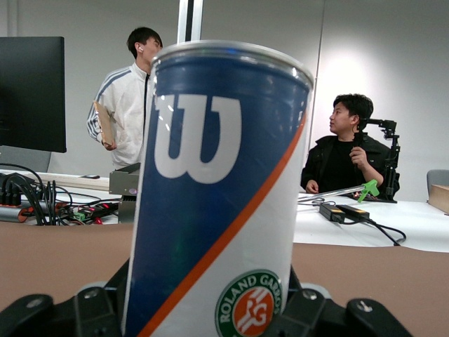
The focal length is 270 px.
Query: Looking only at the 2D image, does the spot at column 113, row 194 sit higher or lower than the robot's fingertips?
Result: Higher.
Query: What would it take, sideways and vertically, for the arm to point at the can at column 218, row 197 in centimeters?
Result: 0.8 centimetres right, 5.9 centimetres up.
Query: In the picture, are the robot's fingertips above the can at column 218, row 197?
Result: No.
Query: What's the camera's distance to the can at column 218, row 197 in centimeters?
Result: 9.5 centimetres.
